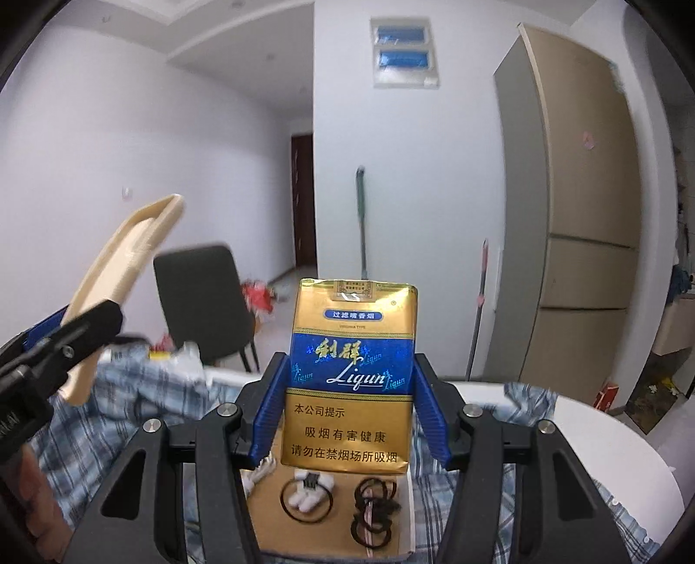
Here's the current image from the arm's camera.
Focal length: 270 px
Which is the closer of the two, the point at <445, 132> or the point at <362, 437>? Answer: point at <362, 437>
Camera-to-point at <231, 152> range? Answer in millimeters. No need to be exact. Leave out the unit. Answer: 2372
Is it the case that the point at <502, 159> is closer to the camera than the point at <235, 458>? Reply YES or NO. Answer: NO.
